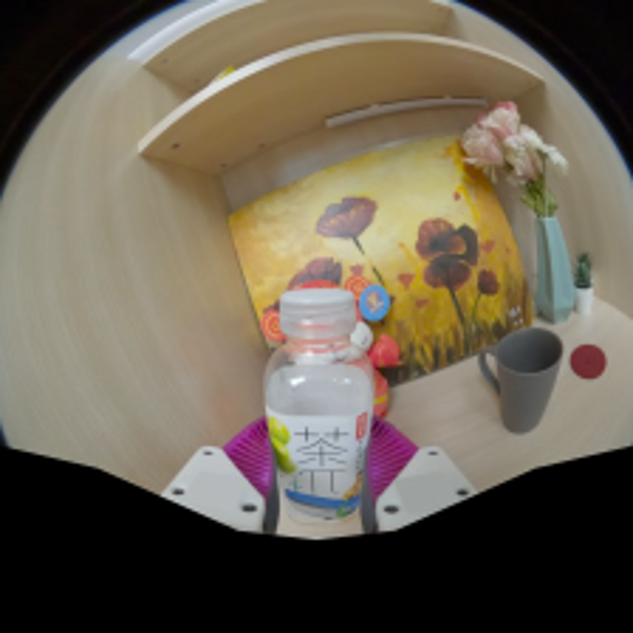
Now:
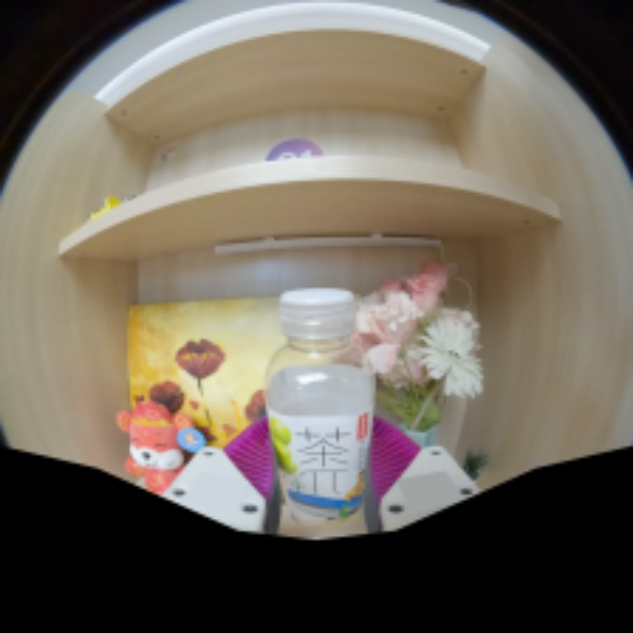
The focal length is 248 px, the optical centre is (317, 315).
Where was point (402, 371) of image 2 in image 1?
[523, 166]
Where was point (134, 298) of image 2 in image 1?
[229, 208]
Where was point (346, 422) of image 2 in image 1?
moved
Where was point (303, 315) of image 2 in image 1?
moved
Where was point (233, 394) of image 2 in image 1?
[398, 237]
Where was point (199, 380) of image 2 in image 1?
[355, 238]
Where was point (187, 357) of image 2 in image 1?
[333, 222]
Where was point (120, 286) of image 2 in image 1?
[212, 195]
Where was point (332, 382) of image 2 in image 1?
moved
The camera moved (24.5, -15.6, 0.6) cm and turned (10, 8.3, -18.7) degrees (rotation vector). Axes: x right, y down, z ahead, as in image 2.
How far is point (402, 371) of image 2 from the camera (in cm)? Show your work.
Match in image 1: (523, 166)
Lens distortion: too large to triangulate
Depth by eye: about 29.8 cm
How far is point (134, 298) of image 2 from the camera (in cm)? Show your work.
Match in image 1: (229, 208)
Lens distortion: too large to triangulate
Depth by eye: about 45.4 cm
